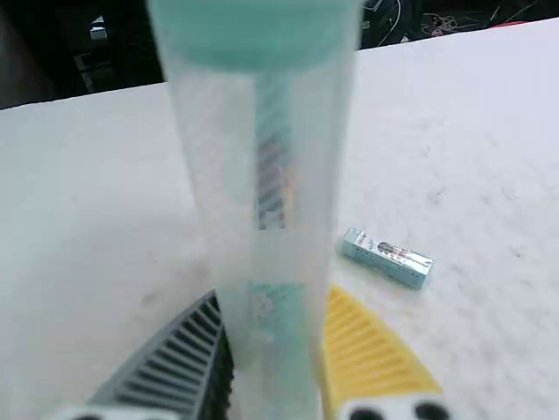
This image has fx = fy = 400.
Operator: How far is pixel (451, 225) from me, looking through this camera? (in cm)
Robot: approx. 30.6 centimetres
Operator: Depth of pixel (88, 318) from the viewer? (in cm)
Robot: approx. 26.1 centimetres
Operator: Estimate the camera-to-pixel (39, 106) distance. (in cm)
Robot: approx. 43.2 centimetres
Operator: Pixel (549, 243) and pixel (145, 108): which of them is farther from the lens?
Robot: pixel (145, 108)
